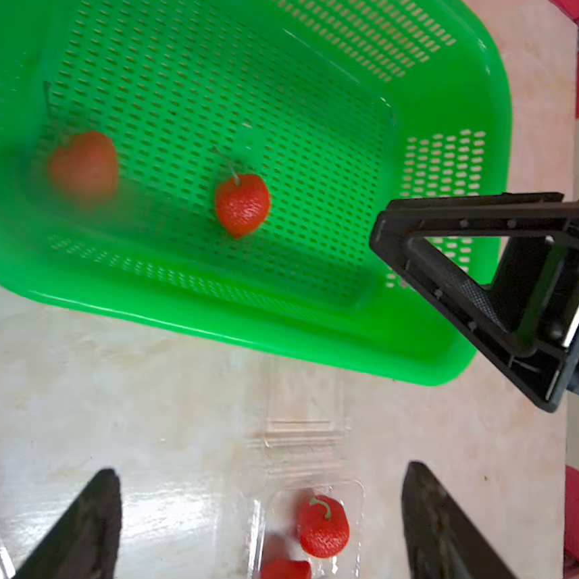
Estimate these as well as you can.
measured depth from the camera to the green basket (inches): 13
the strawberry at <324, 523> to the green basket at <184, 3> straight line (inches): 15
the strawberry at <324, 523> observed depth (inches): 13
